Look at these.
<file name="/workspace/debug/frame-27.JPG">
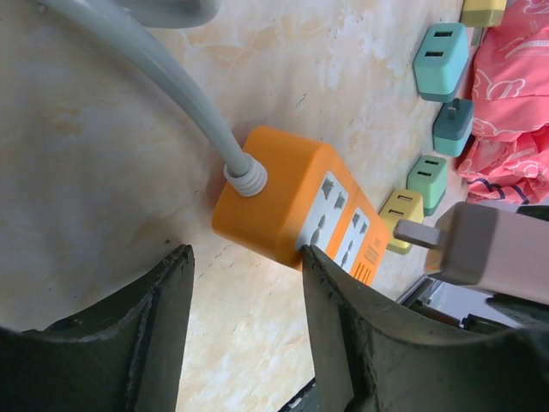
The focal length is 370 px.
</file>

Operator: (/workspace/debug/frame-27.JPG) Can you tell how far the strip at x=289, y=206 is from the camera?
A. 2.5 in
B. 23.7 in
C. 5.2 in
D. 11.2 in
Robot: C.
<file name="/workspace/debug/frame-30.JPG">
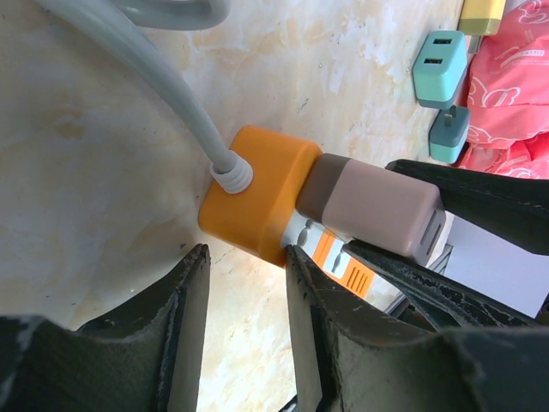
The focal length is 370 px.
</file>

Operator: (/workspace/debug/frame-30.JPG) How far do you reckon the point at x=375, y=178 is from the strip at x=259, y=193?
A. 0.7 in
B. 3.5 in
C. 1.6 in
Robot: C.
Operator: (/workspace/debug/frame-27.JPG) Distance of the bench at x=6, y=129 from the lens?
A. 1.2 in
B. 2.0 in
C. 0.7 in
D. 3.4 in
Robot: D.
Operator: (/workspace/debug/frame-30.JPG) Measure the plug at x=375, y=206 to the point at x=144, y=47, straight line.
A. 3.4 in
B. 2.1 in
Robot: A.
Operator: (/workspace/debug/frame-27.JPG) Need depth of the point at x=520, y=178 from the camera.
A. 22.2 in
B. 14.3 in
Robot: A.
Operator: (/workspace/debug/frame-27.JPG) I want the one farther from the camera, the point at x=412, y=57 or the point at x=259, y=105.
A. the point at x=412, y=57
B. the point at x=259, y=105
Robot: A.
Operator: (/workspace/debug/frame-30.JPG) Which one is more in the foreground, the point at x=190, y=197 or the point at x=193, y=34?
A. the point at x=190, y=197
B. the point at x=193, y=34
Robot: B.
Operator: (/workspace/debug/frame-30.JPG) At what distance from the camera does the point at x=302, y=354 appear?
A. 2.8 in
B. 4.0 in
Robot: B.
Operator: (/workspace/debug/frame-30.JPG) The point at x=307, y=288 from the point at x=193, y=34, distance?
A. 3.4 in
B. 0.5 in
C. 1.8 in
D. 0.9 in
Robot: A.
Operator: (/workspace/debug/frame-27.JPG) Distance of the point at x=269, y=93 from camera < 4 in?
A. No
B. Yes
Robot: A.
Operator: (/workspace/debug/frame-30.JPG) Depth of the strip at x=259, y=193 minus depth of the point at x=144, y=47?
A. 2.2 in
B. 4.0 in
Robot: A.
